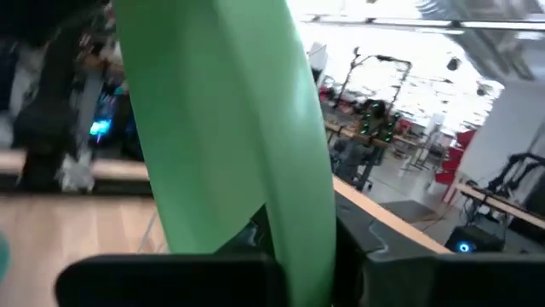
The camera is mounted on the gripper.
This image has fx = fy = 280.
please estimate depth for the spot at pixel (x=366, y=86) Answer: 389.6 centimeters
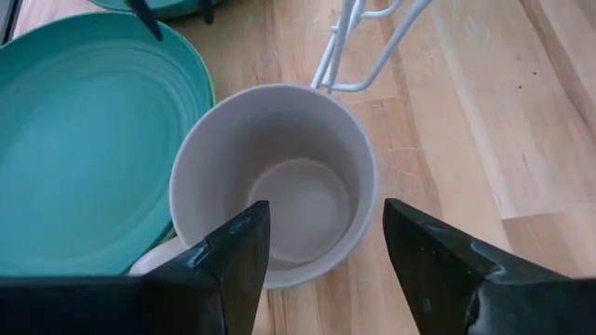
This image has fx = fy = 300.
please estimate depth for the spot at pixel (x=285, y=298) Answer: 21.6 centimeters
